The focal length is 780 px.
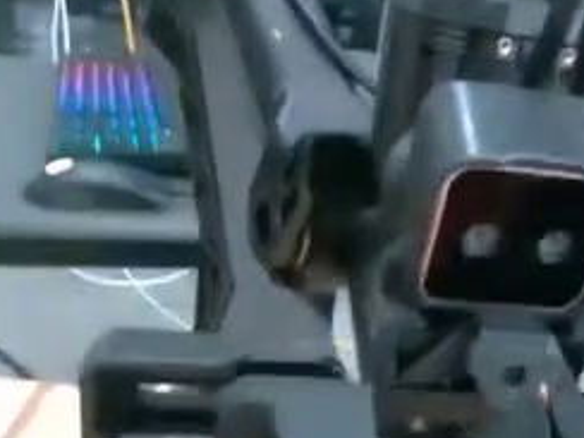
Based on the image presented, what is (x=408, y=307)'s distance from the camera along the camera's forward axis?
18.7cm

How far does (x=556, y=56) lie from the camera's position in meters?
0.216

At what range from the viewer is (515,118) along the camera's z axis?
0.563 feet

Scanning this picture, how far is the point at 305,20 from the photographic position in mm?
380

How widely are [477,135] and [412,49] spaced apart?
0.073m

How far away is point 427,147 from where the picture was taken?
6.87 inches

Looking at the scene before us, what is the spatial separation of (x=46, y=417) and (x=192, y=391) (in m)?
0.471

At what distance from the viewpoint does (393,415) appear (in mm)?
178

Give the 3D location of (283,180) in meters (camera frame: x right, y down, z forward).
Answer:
(-0.002, -0.014, 0.300)

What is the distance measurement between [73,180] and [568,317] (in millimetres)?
680

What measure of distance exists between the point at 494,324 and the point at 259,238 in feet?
0.480

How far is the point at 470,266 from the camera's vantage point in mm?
179

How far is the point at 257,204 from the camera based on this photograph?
317mm

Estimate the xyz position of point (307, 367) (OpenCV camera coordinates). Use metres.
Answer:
(0.004, 0.032, 0.171)

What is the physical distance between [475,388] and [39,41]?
353.7cm

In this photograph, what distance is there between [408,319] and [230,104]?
0.794ft

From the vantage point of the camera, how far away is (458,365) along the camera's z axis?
0.184 meters

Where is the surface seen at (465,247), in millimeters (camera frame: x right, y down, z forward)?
(40, 6, 176)
